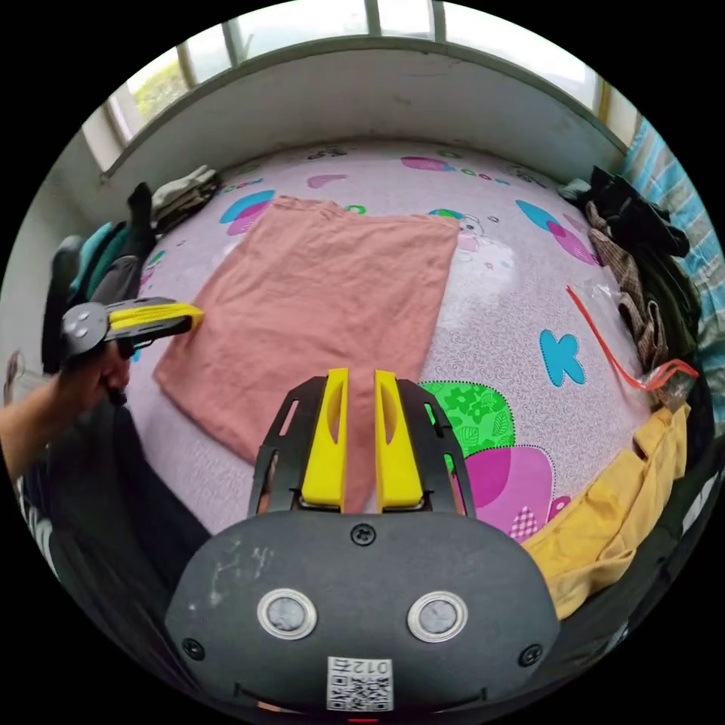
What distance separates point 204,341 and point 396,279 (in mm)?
284

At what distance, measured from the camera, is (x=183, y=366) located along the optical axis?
0.244m

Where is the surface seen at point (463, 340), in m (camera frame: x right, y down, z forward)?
(0.127, -0.036, 0.242)

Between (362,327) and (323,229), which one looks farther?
(323,229)

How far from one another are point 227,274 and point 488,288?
41.9cm

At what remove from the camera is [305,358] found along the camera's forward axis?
236 millimetres

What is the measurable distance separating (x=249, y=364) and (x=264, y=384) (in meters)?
0.035

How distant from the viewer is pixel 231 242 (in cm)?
35.1

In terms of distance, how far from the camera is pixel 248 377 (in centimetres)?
23.1

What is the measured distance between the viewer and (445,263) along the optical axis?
10.91 inches

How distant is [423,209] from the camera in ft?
1.118

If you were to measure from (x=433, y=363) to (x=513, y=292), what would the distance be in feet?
0.623

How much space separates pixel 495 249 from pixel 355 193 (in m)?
0.316

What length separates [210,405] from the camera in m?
0.224

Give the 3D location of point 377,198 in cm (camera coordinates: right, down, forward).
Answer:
(3.7, -35.6, 36.1)

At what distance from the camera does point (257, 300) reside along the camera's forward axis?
0.885ft

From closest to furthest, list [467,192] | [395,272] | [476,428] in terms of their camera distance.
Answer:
[476,428] → [395,272] → [467,192]

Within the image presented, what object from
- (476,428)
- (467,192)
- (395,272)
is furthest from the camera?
(467,192)

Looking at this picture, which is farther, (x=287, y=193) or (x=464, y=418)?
(x=287, y=193)

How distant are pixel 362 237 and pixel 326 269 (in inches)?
3.39

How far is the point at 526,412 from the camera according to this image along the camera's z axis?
207 mm

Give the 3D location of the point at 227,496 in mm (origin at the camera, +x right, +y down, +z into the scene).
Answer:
(-156, 149, 194)

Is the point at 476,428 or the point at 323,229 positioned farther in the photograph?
the point at 323,229
